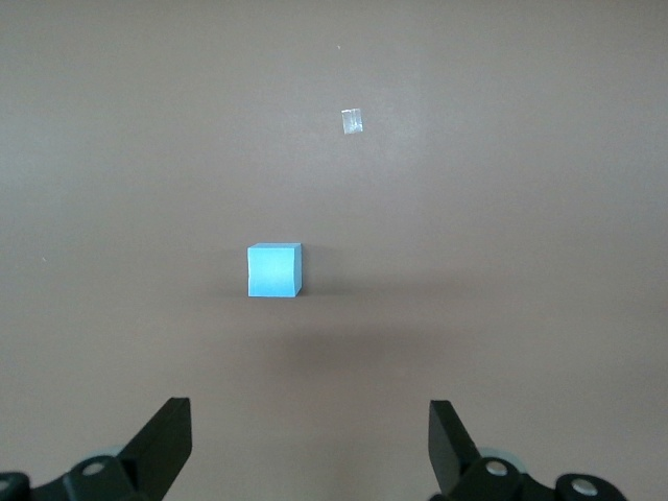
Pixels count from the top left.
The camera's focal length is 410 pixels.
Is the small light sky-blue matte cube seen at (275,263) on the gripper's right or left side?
left

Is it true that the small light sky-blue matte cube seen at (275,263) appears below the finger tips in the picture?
no

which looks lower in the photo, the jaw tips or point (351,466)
point (351,466)

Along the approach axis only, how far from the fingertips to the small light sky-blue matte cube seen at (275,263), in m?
0.335

